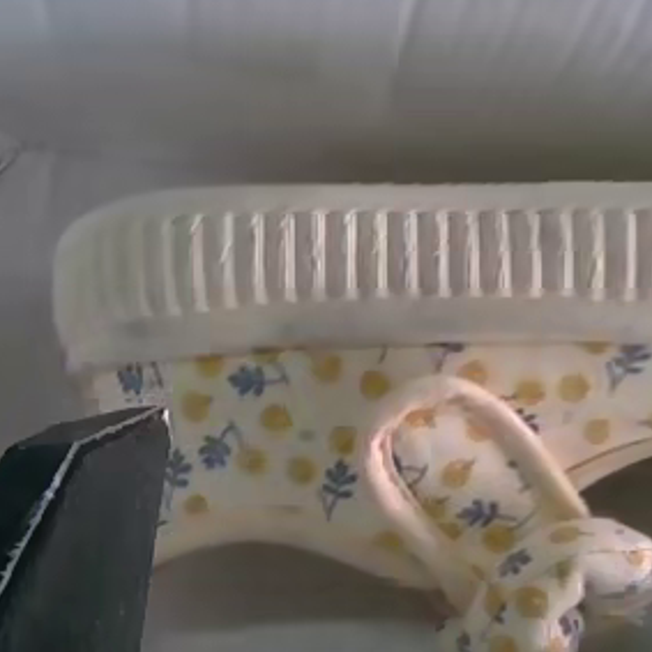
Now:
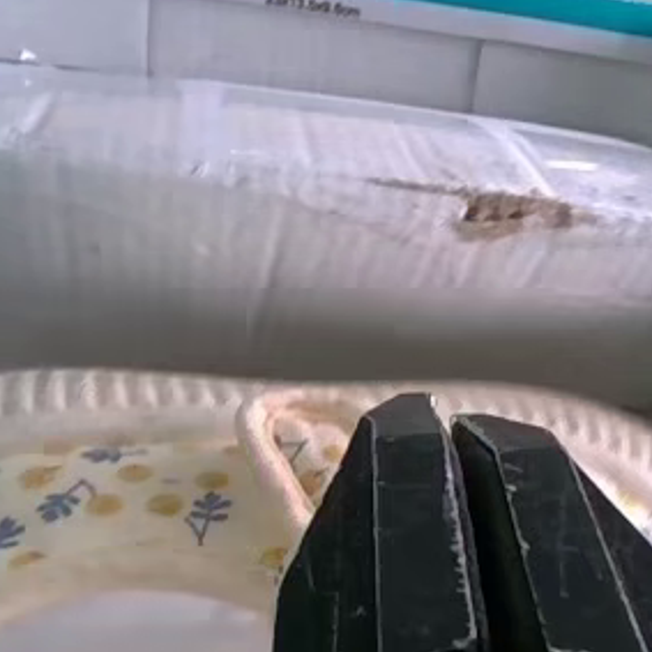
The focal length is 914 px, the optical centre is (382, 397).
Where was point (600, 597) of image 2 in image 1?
on the gripper
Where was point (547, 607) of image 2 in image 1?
on the gripper
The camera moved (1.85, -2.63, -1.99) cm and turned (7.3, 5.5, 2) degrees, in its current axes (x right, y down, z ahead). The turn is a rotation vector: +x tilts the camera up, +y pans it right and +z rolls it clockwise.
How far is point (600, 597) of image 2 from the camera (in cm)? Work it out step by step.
Same point in image 1: it moves with the camera, so can't triangulate
Depth by eye ≈ 6.8 cm
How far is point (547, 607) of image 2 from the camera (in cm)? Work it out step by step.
Same point in image 1: it moves with the camera, so can't triangulate
Depth by eye ≈ 6.6 cm
